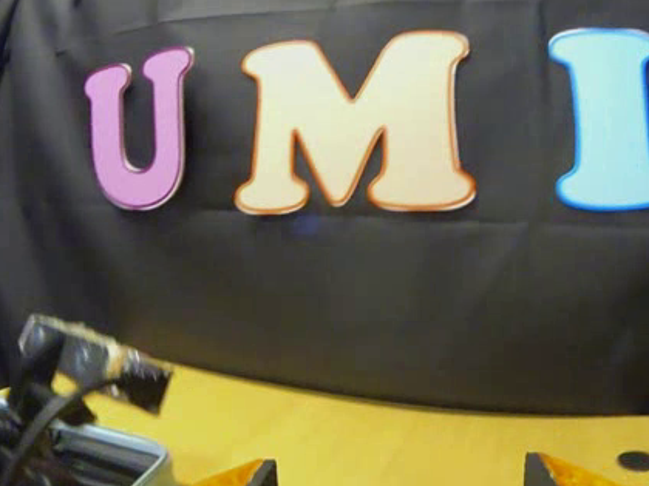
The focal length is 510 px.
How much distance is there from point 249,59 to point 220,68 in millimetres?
58

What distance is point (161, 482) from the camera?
466 millimetres

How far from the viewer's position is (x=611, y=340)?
616 mm

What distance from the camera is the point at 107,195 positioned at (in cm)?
89.5

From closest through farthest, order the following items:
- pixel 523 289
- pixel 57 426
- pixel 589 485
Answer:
pixel 589 485 → pixel 57 426 → pixel 523 289

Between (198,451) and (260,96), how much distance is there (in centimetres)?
61.7

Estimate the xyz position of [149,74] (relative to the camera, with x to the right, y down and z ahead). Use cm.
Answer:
(-33.5, -34.7, 82.9)

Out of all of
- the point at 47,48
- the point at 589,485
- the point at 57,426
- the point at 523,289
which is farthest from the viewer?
the point at 47,48

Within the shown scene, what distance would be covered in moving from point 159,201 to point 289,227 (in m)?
0.259

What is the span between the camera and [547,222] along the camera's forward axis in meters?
0.636

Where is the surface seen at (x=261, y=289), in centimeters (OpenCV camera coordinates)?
(-10.2, 8.4, 79.4)

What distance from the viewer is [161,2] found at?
0.856m

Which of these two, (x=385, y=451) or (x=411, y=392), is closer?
(x=385, y=451)

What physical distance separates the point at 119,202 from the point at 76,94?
0.312 meters

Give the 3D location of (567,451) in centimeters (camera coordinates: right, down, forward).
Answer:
(31.6, 32.2, 55.1)

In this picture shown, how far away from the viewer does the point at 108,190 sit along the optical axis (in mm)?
892

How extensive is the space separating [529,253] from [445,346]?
0.200 meters

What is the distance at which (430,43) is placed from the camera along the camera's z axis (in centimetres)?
68.0

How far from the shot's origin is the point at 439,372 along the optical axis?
0.716 meters

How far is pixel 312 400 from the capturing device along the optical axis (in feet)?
2.530

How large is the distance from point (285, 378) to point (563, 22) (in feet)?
2.605

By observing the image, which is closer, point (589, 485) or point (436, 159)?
point (589, 485)

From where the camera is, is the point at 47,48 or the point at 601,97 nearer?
the point at 601,97
